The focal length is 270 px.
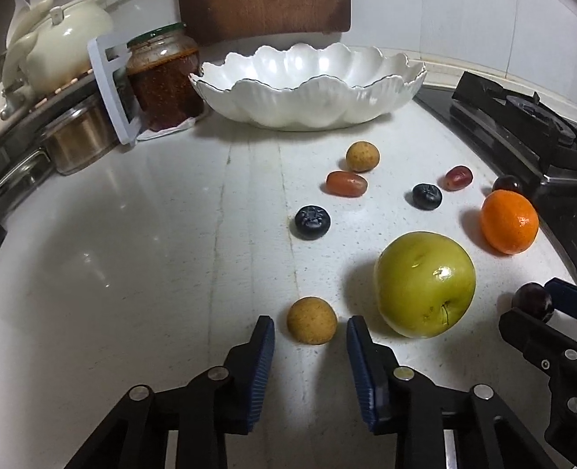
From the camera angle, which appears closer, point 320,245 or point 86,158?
point 320,245

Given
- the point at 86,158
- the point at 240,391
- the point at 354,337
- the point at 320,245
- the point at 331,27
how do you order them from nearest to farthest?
the point at 240,391 < the point at 354,337 < the point at 320,245 < the point at 86,158 < the point at 331,27

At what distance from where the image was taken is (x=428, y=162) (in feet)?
0.721

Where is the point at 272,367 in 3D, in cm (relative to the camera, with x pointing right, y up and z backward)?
(-0.8, -6.2, -11.5)

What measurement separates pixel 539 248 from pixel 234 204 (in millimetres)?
241

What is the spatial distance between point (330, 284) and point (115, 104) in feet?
1.064

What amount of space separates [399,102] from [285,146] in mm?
128

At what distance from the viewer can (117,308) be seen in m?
0.146

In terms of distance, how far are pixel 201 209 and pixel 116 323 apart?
105 millimetres

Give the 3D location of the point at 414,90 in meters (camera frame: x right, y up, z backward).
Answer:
(0.129, 0.155, -0.234)

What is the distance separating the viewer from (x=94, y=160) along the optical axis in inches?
12.55

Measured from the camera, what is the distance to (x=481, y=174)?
0.673ft

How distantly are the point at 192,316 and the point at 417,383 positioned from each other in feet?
0.385

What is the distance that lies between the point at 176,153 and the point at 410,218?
0.248m

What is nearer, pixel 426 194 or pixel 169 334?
pixel 169 334

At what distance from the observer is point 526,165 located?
204mm

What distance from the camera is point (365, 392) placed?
0.069m

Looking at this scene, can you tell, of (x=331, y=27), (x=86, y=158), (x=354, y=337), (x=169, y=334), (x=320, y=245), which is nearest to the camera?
(x=354, y=337)

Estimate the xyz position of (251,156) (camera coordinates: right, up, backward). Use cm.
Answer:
(-3.6, 7.4, -24.7)

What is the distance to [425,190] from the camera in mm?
171

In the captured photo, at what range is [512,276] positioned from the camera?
5.09 inches

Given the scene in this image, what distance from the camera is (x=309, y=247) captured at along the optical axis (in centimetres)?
16.3
